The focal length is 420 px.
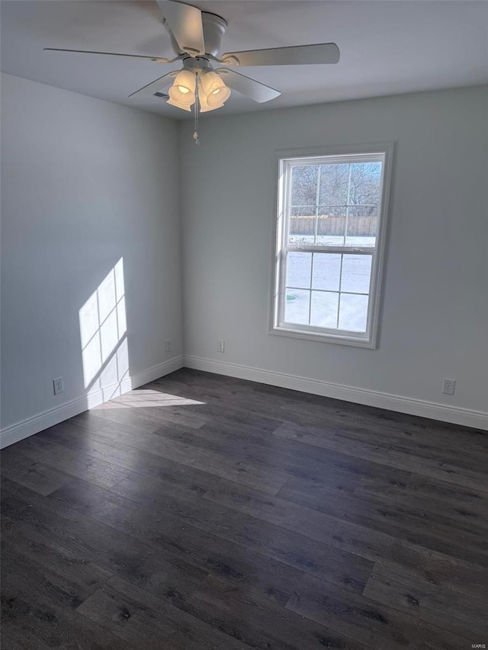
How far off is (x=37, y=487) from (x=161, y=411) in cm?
121

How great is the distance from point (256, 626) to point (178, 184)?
382 cm

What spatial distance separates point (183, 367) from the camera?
4.74 metres

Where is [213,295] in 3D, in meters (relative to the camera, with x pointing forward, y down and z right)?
(4.41, -0.31, -0.32)

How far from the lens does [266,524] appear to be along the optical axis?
2279 millimetres

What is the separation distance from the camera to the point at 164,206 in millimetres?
4203

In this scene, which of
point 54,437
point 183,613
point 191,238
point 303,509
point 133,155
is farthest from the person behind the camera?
point 191,238

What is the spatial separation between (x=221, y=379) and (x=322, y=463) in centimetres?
176

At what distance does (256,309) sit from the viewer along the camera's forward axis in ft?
13.7

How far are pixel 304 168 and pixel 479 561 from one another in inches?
124

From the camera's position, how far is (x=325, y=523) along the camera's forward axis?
2.30 m

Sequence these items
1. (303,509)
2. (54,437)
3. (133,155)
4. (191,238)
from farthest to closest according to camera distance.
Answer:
(191,238) > (133,155) > (54,437) > (303,509)

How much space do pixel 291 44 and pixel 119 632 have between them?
2886 millimetres

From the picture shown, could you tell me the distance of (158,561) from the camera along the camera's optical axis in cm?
203

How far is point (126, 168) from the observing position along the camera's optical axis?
12.1ft

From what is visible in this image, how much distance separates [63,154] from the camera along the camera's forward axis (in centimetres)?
314

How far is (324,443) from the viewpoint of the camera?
123 inches

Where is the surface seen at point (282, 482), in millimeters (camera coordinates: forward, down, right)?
(2650, 995, 243)

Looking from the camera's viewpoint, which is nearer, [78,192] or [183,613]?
[183,613]

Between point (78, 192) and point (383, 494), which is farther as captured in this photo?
point (78, 192)

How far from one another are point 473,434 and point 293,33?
9.92 ft

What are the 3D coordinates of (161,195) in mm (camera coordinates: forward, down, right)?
(4141, -1277, -815)

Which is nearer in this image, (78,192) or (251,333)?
(78,192)
